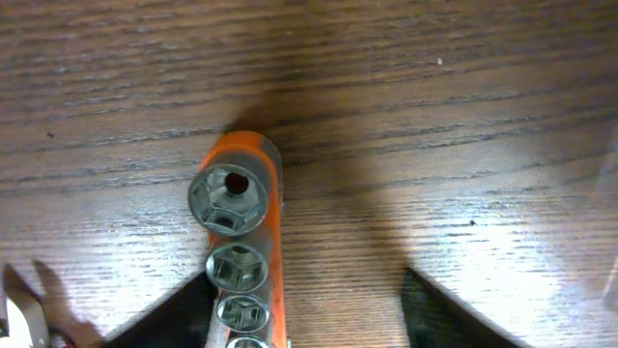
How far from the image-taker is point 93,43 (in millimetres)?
72

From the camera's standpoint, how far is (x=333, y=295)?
0.10 m

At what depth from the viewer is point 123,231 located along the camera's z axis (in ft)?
0.30

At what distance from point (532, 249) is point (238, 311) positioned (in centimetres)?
8.6

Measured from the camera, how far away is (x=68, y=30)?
0.233 ft

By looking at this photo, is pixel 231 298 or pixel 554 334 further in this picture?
pixel 554 334

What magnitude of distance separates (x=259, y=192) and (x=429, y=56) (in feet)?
0.16

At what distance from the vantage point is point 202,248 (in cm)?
9.3

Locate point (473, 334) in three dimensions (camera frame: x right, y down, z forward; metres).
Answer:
(0.030, 0.030, 0.057)

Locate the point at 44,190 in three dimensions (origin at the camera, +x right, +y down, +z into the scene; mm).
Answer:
(-74, 5, 87)

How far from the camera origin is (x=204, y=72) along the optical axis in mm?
74

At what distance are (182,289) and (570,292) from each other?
0.12 m

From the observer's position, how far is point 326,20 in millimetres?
70

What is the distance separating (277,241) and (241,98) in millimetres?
36

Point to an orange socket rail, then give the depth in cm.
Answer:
(276, 266), 7.8 cm

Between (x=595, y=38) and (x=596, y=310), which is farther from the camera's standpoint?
(x=596, y=310)

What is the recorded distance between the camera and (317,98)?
3.01 inches
